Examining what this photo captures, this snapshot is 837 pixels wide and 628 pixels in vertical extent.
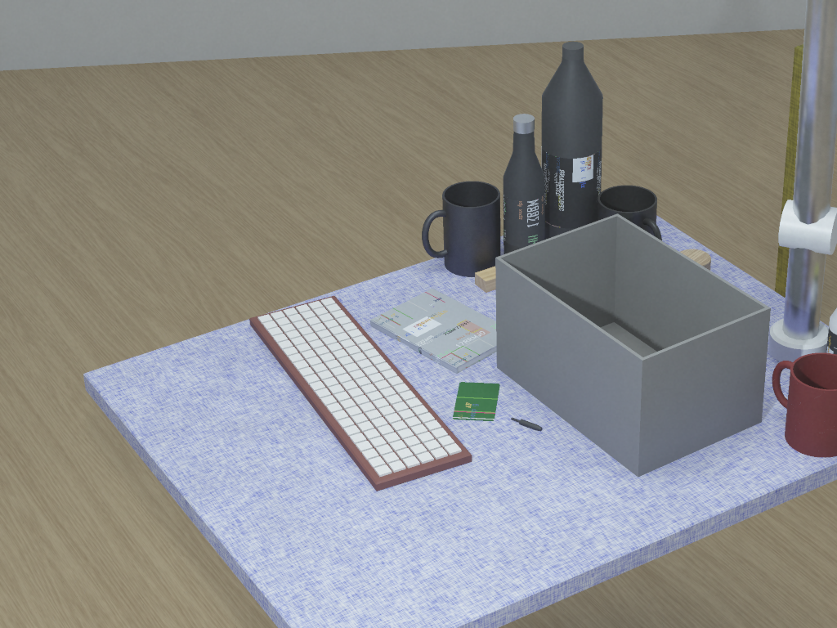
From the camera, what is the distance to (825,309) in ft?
13.681

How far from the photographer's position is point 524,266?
235.9 cm

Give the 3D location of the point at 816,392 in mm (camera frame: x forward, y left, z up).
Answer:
(2178, -480, -95)

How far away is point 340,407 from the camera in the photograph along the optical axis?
2321 mm

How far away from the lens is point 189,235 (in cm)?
457.6

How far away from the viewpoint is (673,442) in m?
2.211

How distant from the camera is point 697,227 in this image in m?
4.520

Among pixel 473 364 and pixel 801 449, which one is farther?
pixel 473 364

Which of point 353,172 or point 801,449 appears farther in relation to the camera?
point 353,172

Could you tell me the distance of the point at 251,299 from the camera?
4.294m

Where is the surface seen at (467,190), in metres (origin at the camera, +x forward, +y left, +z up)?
(2.641, -0.072, 0.180)

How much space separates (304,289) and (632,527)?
7.504 feet

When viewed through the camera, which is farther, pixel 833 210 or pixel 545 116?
pixel 545 116

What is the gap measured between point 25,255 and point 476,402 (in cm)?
242.4

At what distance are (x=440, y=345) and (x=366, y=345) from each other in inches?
3.98

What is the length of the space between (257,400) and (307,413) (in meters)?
0.075

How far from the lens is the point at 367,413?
2308 millimetres
